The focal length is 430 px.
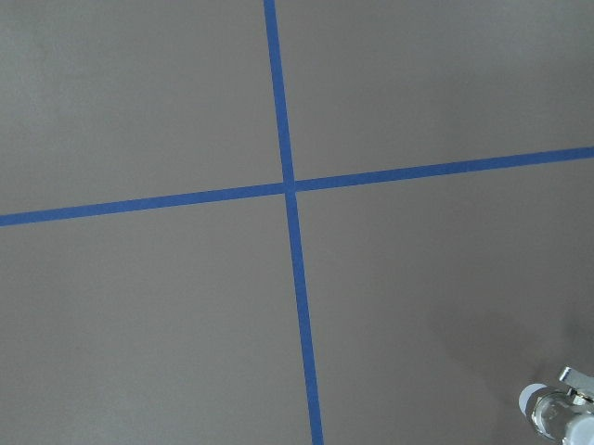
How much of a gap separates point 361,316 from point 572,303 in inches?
7.41

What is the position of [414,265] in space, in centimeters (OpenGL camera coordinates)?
(10.6, -3.7, -38.8)

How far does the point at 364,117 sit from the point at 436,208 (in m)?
0.10

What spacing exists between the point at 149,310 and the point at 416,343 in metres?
0.24

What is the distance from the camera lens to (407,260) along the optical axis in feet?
1.27

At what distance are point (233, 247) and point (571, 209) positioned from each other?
306 millimetres

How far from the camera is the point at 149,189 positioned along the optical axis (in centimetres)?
39.5

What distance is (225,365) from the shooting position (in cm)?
39.0

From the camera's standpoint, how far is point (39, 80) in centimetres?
39.9

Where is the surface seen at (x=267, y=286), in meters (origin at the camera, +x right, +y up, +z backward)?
(-0.027, -0.057, -0.391)

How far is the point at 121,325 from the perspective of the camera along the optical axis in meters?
0.39

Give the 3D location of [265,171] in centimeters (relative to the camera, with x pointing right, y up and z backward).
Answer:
(-2.8, 4.8, -39.3)

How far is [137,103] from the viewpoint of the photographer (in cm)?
39.6

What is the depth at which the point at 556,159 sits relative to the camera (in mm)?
387

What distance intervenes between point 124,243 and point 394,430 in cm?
29.7

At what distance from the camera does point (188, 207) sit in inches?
15.50

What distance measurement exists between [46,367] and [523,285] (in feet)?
1.44

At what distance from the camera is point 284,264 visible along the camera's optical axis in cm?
39.1
